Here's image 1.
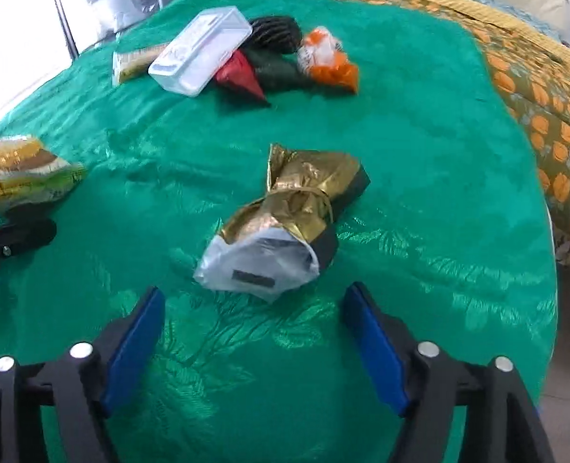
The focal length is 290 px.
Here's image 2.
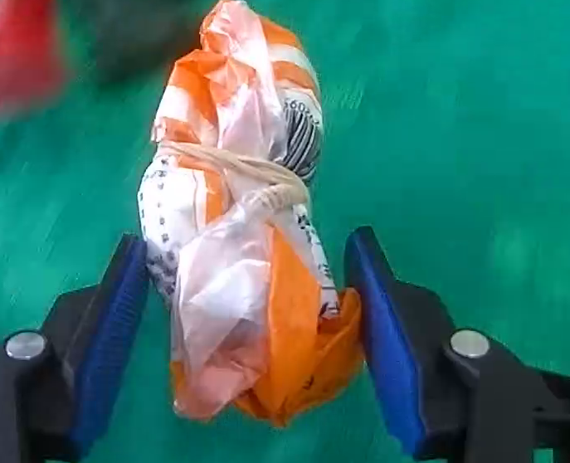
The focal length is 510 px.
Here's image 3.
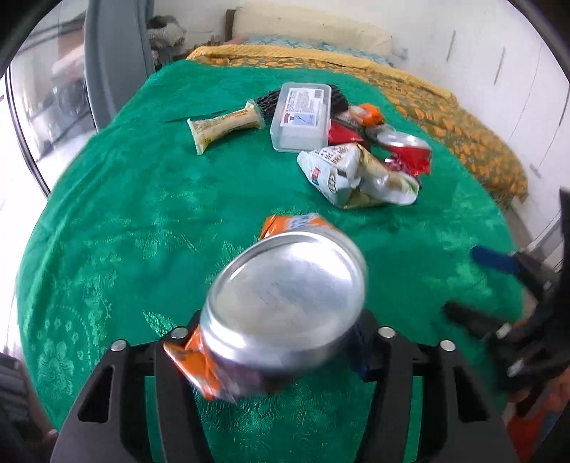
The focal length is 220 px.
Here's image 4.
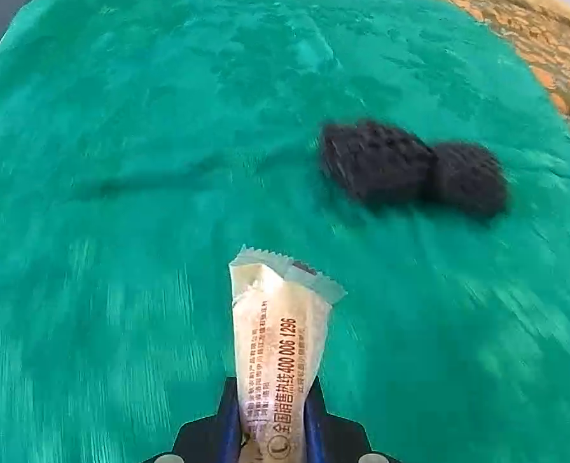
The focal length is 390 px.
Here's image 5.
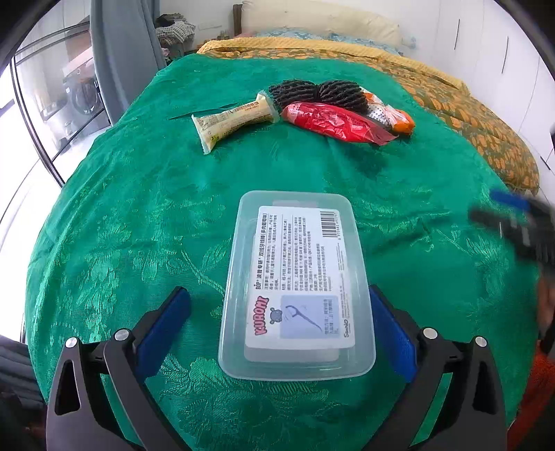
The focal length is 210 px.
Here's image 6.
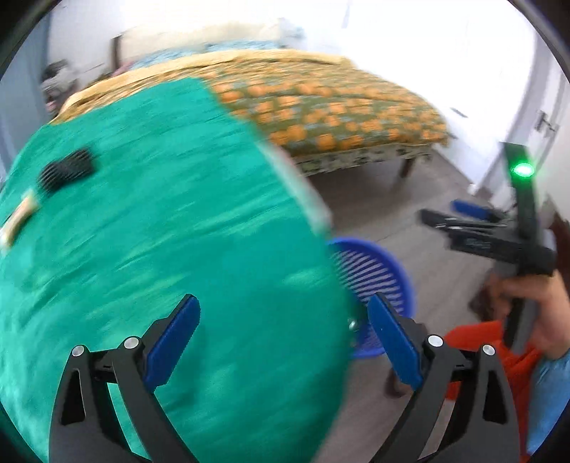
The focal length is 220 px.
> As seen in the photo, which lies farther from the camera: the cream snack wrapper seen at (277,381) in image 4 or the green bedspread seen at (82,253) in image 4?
the green bedspread
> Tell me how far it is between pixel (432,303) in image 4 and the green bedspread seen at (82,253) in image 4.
approximately 180 mm
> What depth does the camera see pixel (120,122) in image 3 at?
approximately 265 mm
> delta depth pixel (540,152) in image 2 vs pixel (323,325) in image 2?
approximately 60 mm
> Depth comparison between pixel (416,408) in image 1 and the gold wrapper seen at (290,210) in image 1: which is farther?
the gold wrapper seen at (290,210) in image 1
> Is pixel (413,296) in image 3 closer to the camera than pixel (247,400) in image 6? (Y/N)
N
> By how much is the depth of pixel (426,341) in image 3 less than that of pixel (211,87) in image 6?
332 mm
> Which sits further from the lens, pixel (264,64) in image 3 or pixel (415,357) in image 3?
pixel (264,64) in image 3
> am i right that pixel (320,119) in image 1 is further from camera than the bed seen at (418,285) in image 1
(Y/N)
Y
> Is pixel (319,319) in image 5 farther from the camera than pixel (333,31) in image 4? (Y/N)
N
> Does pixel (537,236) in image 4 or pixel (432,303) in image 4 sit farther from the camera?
pixel (537,236) in image 4
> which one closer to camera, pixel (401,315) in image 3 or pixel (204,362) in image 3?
pixel (204,362) in image 3
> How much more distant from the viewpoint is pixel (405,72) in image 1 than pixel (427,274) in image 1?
approximately 143 mm
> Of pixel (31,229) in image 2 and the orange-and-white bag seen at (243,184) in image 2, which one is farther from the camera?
pixel (31,229) in image 2
